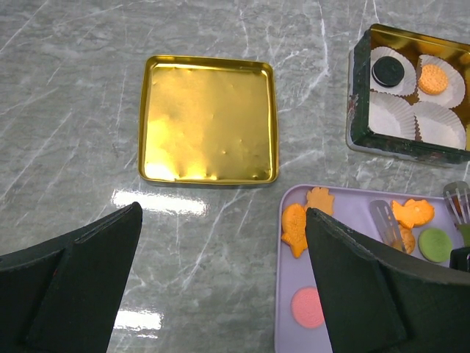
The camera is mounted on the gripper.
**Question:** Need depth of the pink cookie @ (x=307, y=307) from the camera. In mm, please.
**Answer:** 333

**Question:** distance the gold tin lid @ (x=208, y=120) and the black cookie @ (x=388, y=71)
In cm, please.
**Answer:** 27.6

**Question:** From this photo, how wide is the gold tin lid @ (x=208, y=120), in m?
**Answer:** 0.181

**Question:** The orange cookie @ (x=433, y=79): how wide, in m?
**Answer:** 0.045

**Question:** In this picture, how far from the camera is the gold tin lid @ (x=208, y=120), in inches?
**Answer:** 15.1

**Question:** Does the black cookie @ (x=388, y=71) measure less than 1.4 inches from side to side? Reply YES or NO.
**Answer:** NO.

